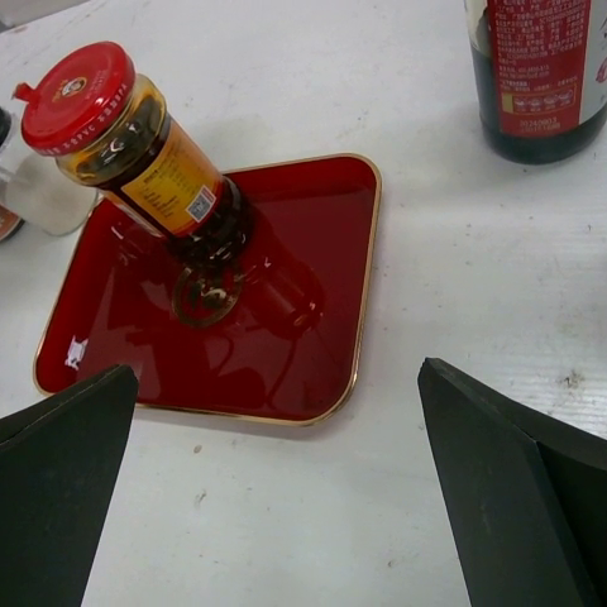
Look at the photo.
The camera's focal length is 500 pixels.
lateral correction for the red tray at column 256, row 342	left
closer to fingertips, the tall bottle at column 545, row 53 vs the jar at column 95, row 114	the jar
